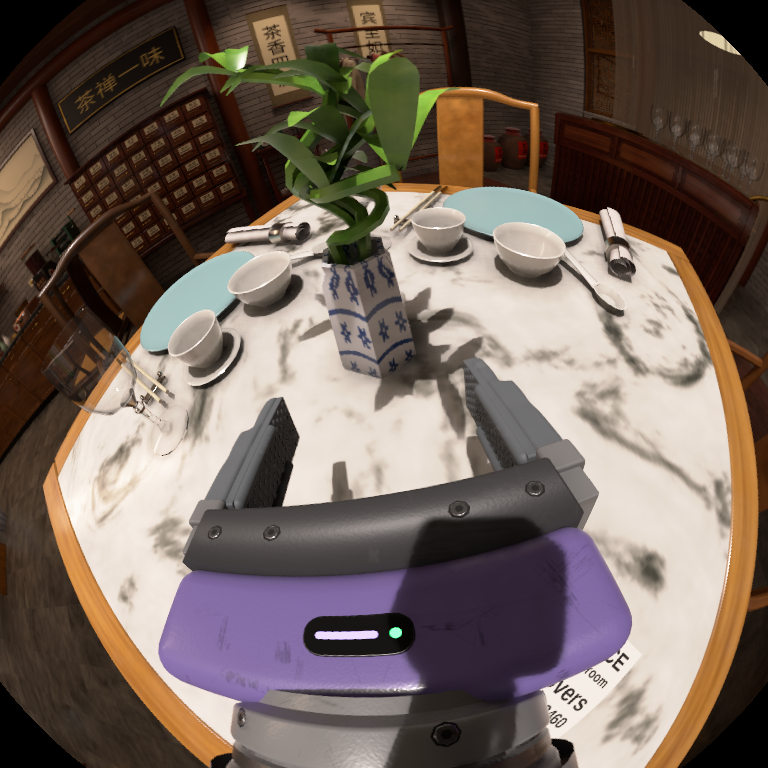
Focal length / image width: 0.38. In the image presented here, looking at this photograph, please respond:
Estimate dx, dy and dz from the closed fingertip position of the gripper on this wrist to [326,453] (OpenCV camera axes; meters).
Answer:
(-0.044, 0.049, 0.084)

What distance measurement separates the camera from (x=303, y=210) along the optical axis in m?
0.579

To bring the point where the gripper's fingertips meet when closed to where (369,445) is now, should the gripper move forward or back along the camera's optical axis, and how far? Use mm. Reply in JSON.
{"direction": "forward", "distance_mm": 82}

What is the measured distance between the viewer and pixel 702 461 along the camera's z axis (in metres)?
0.156

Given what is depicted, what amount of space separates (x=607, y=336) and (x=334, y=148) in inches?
12.40

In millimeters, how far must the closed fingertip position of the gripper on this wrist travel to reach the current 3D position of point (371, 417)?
99

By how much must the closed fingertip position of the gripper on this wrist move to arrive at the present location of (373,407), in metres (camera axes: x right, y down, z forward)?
(-0.005, 0.011, 0.102)

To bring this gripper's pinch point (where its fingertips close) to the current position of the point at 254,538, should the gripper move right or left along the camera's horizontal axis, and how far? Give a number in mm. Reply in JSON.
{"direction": "left", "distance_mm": 26}

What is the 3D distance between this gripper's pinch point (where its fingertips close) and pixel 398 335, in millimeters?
108

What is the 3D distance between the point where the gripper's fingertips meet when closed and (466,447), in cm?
10.5

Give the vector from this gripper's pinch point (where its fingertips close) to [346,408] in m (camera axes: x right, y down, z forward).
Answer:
(-0.029, 0.013, 0.106)

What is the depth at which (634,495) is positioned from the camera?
165mm

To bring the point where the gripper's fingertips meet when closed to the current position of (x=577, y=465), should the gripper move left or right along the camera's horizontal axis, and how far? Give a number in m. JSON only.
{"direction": "right", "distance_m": 0.059}

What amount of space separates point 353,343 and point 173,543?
0.262 metres

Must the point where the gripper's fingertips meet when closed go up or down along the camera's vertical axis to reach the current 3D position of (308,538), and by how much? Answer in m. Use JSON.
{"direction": "down", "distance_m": 0.025}

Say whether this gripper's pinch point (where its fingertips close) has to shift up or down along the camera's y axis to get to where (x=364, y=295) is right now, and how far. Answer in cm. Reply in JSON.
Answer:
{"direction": "up", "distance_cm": 7.2}

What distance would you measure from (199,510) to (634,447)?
303mm

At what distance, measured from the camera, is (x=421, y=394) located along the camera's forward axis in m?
0.255

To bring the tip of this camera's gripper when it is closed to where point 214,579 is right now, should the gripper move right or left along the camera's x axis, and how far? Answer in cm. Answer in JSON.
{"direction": "left", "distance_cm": 3.3}

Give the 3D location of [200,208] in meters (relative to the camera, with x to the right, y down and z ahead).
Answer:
(-1.535, -1.468, 1.804)
